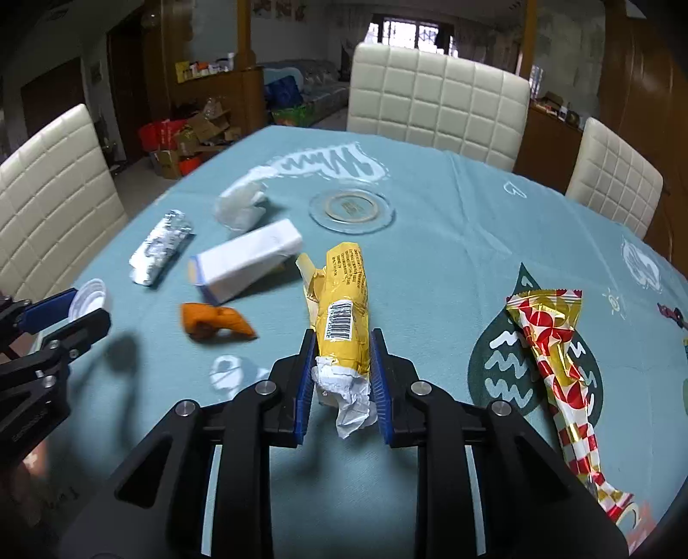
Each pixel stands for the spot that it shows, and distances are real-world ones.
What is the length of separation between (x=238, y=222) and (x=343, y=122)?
3.340 meters

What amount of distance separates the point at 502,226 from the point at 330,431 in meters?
0.277

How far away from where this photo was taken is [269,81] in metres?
1.980

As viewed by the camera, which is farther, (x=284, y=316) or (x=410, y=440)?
(x=284, y=316)

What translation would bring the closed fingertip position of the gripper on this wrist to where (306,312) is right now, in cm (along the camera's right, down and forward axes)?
(-2.6, -1.2, 4.9)

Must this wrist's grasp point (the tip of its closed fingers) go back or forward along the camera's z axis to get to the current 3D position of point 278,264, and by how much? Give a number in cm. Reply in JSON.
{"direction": "forward", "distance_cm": 5.2}

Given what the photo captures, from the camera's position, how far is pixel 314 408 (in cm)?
13.5

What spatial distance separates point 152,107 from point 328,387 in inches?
116.66

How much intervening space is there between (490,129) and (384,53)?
27.7 cm

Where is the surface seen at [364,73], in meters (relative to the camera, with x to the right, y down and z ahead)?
(0.045, -0.430, 0.441)

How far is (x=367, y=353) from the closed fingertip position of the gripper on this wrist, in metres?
0.022

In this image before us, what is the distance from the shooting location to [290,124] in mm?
2155

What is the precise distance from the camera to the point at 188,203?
0.272 meters

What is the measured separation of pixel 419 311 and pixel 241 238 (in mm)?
140

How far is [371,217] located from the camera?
0.834ft

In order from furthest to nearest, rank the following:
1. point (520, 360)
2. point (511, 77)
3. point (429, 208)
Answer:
point (511, 77)
point (429, 208)
point (520, 360)

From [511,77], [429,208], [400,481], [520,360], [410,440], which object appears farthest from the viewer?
[511,77]

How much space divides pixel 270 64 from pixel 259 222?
381.1 cm

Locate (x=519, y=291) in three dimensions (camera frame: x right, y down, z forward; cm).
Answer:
(15.6, 1.4, 19.9)

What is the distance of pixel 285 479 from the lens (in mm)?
105

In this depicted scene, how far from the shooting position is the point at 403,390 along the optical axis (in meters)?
0.077

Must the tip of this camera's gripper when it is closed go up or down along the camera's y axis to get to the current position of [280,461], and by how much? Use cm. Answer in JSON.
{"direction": "down", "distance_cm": 6.1}

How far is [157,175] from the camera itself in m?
2.004

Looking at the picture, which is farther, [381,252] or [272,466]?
[381,252]

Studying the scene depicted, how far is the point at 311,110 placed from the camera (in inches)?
95.49

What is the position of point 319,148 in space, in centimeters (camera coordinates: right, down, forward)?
(-3.7, -19.8, 38.0)

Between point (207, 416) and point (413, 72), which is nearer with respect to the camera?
point (207, 416)
